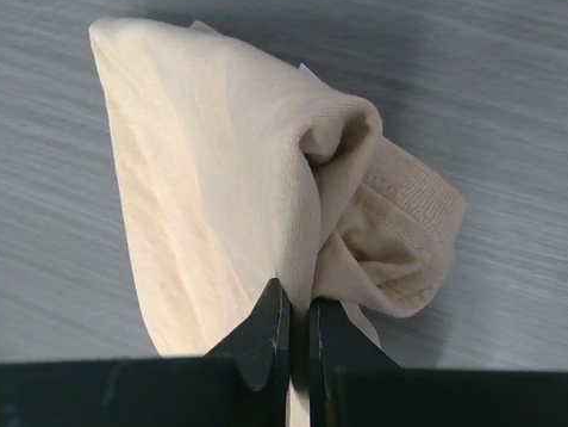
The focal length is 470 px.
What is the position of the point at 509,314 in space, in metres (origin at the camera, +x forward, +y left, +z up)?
(0.250, -0.125, -0.056)

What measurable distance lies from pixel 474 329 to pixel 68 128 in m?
0.284

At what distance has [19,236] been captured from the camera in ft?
1.184

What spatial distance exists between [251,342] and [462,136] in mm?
184

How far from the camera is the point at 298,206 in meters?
0.128

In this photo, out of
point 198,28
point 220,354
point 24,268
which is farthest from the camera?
point 24,268

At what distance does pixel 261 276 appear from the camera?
167 mm

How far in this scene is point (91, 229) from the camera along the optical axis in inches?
13.17

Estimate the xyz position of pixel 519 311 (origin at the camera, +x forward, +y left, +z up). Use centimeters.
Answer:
(24.7, -13.0, -5.4)

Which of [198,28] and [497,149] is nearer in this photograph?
[497,149]

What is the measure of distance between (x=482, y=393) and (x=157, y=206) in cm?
25.4

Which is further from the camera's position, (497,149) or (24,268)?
(24,268)

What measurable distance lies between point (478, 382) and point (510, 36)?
0.222 m

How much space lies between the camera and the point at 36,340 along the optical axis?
0.392m

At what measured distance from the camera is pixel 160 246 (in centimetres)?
27.8

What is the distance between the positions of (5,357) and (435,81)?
1.358ft

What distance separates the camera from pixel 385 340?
11.07 inches

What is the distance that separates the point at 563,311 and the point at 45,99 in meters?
0.339

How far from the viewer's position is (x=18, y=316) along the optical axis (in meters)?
0.390

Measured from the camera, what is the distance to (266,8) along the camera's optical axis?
247 millimetres

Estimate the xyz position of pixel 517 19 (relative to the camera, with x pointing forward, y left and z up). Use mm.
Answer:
(209, -107, 89)

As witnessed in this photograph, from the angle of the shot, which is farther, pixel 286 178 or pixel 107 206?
pixel 107 206

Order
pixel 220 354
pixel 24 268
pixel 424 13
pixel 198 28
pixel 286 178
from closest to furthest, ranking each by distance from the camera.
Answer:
1. pixel 220 354
2. pixel 286 178
3. pixel 424 13
4. pixel 198 28
5. pixel 24 268
